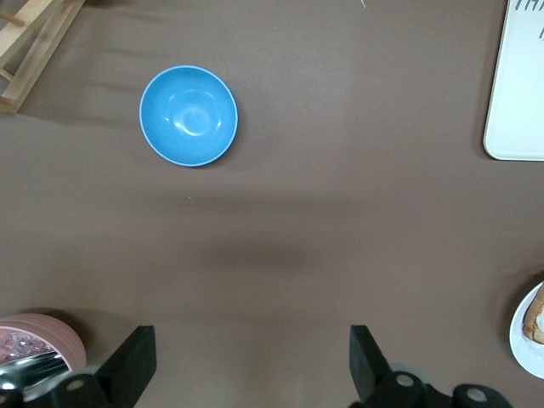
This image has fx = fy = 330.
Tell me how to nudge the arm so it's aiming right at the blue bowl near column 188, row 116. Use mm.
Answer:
Left by 120 mm, up by 171 mm
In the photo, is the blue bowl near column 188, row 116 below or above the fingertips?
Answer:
Above
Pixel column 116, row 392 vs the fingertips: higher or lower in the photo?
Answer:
Lower
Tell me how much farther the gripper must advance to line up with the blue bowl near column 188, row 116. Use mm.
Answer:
345 mm
